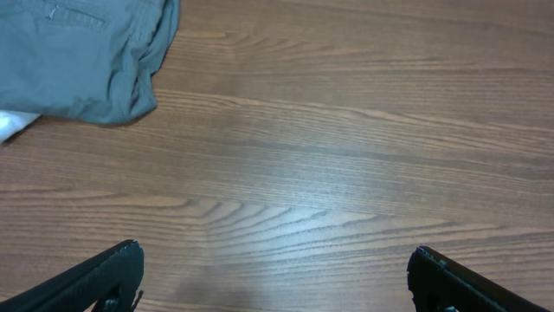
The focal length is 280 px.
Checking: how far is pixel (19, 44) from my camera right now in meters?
0.353

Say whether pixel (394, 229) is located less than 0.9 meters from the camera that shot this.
Yes

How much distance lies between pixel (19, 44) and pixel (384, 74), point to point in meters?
0.516

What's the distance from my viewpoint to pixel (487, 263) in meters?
0.368

